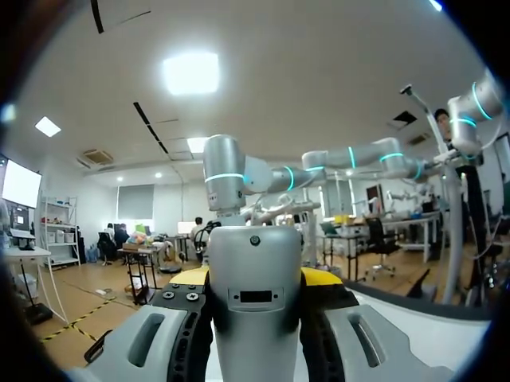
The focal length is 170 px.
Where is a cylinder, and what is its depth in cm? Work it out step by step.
Location: (224, 158)
Edges: (204, 173), (243, 172)
Size in the image = sqrt((243 - 204)^2 + (173 - 172)^2) = 39 px
Physical size ≈ 9.6 cm
Depth = focal length * physical size / size in the image = 170 * 9.6 / 39 = 41.8 cm
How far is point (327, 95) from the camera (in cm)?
197.4
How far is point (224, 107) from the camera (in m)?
2.170
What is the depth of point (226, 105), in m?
2.140
